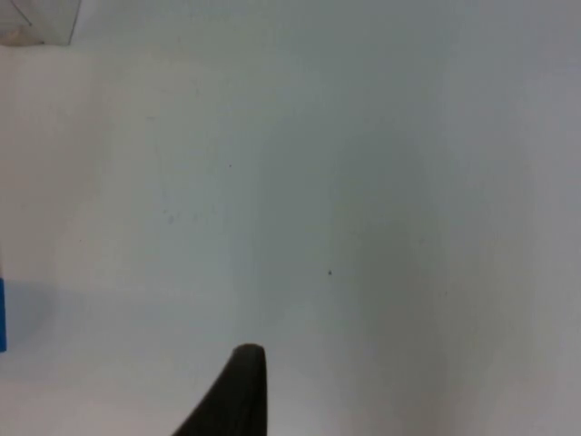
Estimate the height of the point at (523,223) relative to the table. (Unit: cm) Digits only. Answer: 0.0
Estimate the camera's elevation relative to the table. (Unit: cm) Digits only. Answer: 36.0
